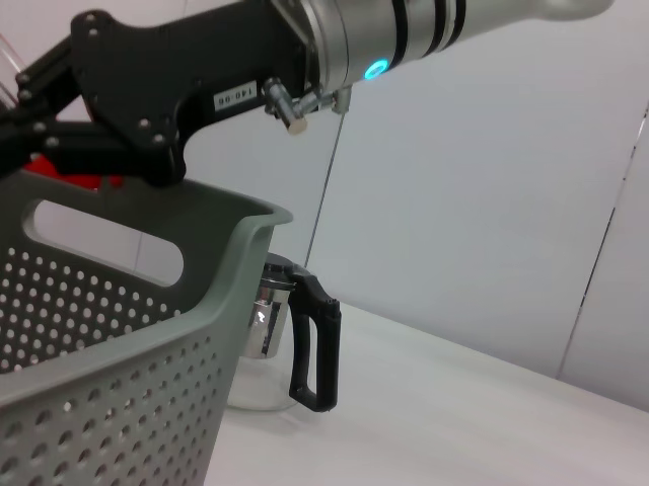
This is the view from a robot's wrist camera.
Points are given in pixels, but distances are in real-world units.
The segment joining the point at x=276, y=446 and the point at x=474, y=183 has a length of 51 cm.
Relative to the camera, the point at x=492, y=114 sits at a depth of 84 cm.
Along the camera's viewing axis, the point at x=276, y=446 is 47 cm out.
In the real scene, the point at x=422, y=195 and the point at x=145, y=470 are separated by 70 cm, point to point.
Seen from the camera, of the point at x=505, y=431 and the point at x=422, y=195 the further one is the point at x=422, y=195.
The depth at the point at x=145, y=470 is 24 cm.
Relative to the camera, the point at x=474, y=183 sits at a depth of 85 cm.
The point at x=206, y=201 lies at roughly 34 cm from the camera.
